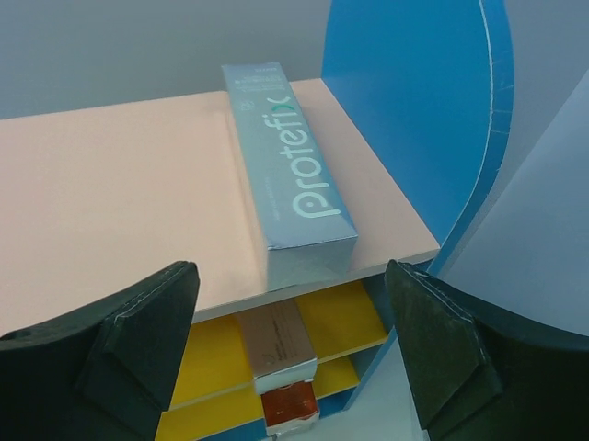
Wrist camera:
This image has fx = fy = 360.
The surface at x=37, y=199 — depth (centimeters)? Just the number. 22.3
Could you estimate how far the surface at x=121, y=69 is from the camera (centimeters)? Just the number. 40.2
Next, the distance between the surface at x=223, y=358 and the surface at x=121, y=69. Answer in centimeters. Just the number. 33.1
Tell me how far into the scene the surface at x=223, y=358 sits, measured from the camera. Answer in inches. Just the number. 11.5
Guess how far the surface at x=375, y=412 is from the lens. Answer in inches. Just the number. 20.6
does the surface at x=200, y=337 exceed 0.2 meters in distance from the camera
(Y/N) Y
